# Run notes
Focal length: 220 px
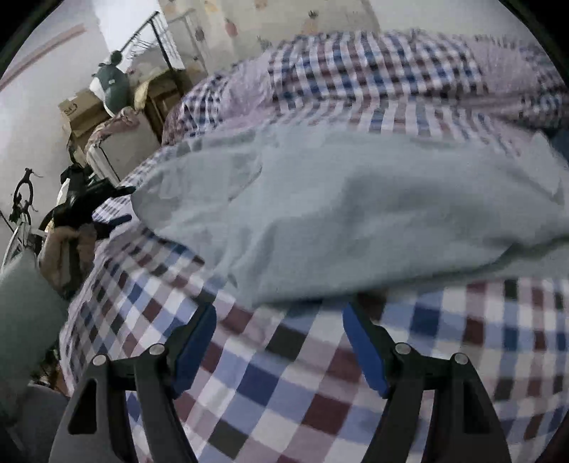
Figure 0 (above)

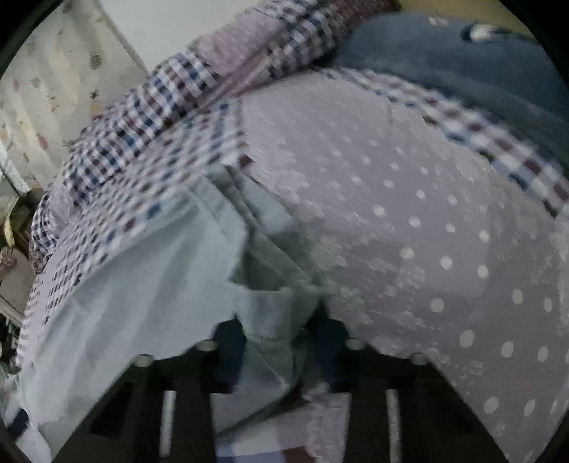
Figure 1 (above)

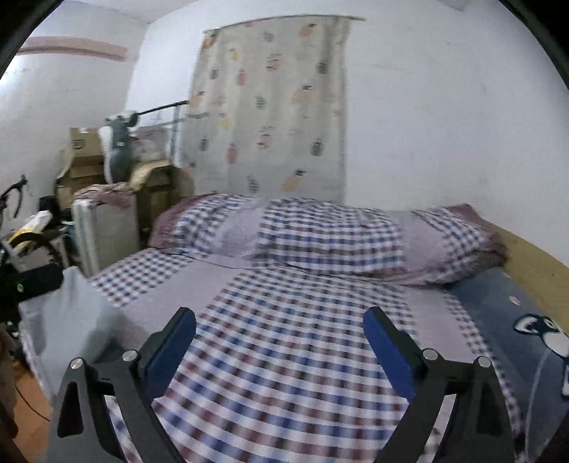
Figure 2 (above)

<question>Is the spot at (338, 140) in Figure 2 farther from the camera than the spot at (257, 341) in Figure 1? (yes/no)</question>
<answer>yes</answer>
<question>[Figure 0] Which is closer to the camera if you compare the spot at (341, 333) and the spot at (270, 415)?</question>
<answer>the spot at (270, 415)</answer>
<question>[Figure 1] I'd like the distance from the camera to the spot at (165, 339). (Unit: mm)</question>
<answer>roughly 145 millimetres</answer>
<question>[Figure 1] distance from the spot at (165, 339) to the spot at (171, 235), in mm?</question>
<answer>roughly 103 millimetres</answer>
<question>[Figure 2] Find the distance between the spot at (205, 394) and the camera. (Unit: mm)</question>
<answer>roughly 373 millimetres</answer>
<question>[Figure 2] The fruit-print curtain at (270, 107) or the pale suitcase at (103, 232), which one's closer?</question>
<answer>the pale suitcase</answer>
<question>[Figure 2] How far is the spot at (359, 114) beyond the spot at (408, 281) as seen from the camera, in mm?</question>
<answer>roughly 237 millimetres</answer>
